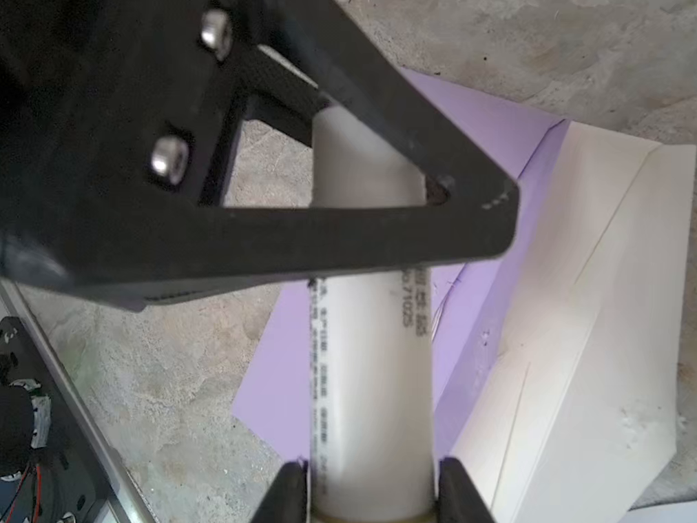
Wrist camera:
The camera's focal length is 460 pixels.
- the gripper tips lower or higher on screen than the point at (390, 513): higher
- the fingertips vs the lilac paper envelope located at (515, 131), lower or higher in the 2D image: lower
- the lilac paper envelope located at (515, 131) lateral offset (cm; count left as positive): -8
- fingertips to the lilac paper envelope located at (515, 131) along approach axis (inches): 7
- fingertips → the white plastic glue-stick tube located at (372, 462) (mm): 15
